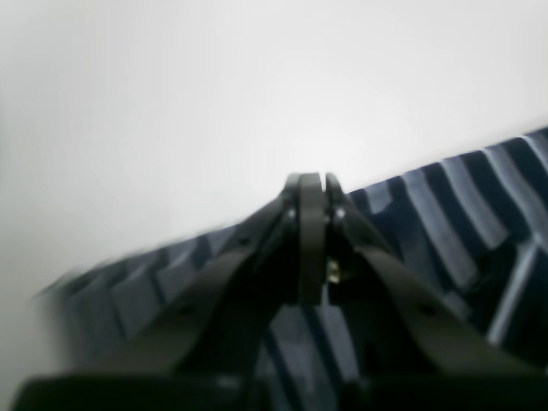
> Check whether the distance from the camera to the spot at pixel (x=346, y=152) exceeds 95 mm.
yes
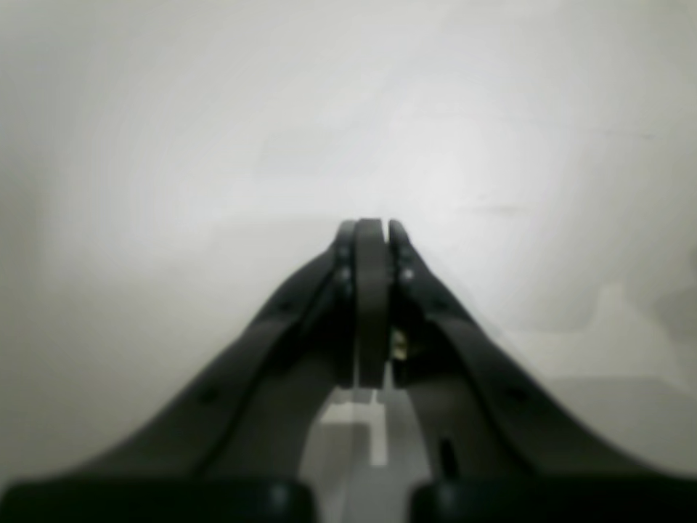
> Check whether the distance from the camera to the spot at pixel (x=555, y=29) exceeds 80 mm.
yes
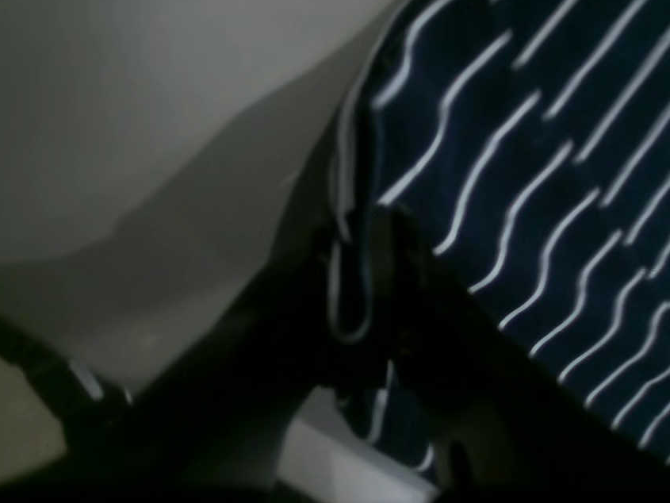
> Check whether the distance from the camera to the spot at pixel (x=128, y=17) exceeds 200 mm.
no
